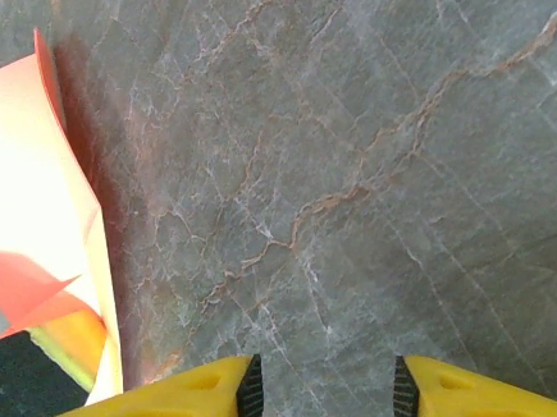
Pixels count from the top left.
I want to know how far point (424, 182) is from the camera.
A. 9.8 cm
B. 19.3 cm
A
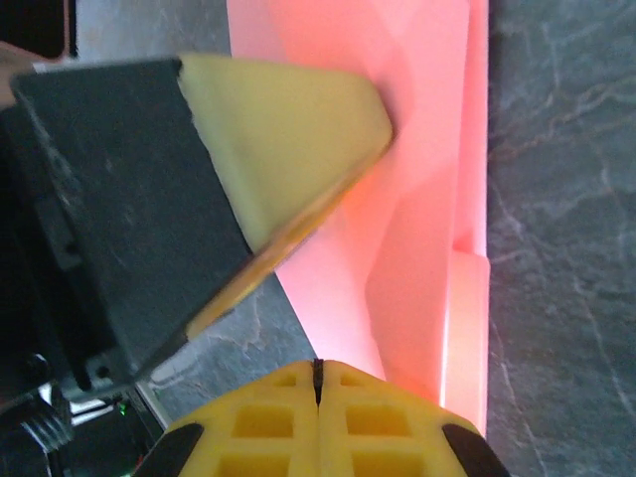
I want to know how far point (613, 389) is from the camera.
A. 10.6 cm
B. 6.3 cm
B
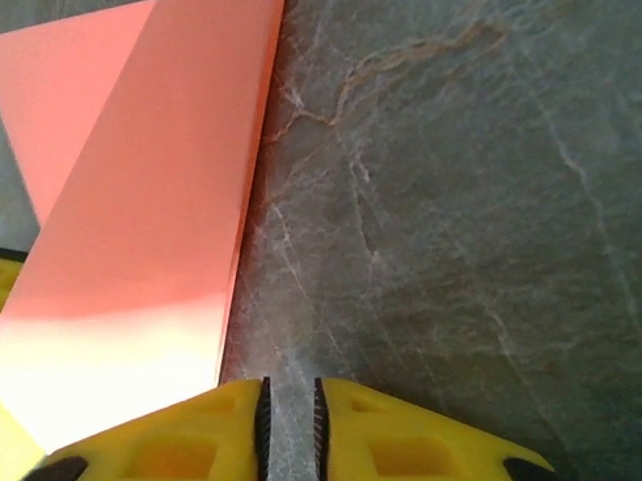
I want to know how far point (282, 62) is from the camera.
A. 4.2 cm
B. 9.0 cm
B
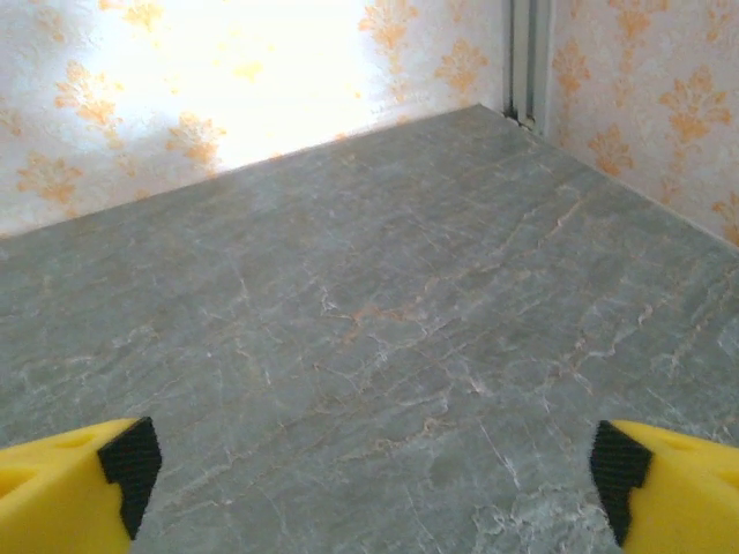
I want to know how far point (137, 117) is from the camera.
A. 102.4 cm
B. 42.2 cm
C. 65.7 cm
B
